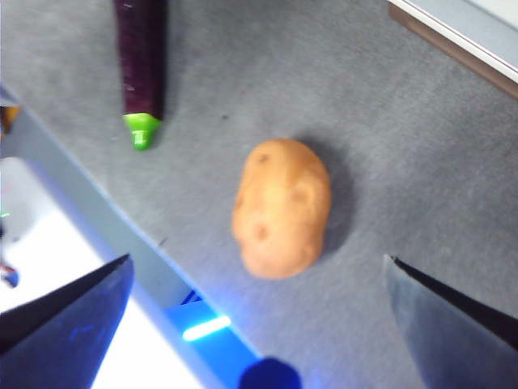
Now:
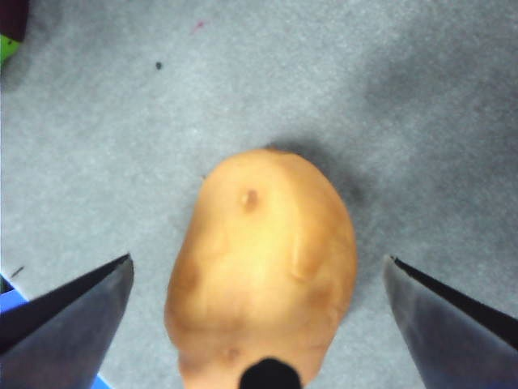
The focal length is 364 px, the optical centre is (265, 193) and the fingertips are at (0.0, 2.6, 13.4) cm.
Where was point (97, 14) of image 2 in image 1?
[194, 100]
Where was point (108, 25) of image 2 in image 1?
[200, 103]
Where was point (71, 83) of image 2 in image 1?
[185, 136]
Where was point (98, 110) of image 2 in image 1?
[198, 146]
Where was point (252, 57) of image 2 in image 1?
[270, 101]
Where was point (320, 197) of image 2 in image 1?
[298, 152]
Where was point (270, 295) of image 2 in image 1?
[273, 197]
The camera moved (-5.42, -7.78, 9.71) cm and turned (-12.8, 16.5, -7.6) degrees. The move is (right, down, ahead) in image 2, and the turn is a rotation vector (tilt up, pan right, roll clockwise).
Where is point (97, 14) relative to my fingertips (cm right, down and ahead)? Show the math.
Same point in image 1: (194, 100)
Lens distortion: small
With the camera's turn undone = (194, 100) rotated by (12.8, -16.5, 7.6) degrees = (84, -29)
Disparity in y = -29 − 14 = -43 px
Pixels from centre = -29 − 193 = -222 px
Depth = (focal length × move down − pixels from centre × move ahead) / disparity = (364 × (-7.78) − (-222) × 9.71) / (-43) = (-2831.92 − (-2155.62)) / (-43) = -676.3 / (-43) = 15.7 cm
Right of the camera = (x − centre x) × depth / focal length = (97 − 265) × 15.7 / 364 = -7.2 cm
Down from the camera = (y − centre y) × depth / focal length = (14 − 193) × 15.7 / 364 = -7.7 cm
From the fingertips = (right, down, depth) − fingertips = (-7.2, -7.7, 15.7) − (0.0, 2.6, 13.4) = (-7.2, -10.3, 2.3) cm
Between the fingers? no
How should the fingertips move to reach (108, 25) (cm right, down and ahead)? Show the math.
Same point in image 1: (200, 103)
Lens distortion: small
With the camera's turn undone = (200, 103) rotated by (12.8, -16.5, 7.6) degrees = (92, -23)
Disparity in y = -23 − 25 = -48 px
Pixels from centre = -23 − 193 = -216 px
Depth = (focal length × move down − pixels from centre × move ahead) / disparity = (364 × (-7.78) − (-216) × 9.71) / (-48) = (-2831.92 − (-2097.36)) / (-48) = -734.56 / (-48) = 15.3 cm
Right of the camera = (x − centre x) × depth / focal length = (108 − 265) × 15.3 / 364 = -6.6 cm
Down from the camera = (y − centre y) × depth / focal length = (25 − 193) × 15.3 / 364 = -7.1 cm
From the fingertips = (right, down, depth) − fingertips = (-6.6, -7.1, 15.3) − (0.0, 2.6, 13.4) = (-6.6, -9.7, 1.9) cm
Between the fingers? no
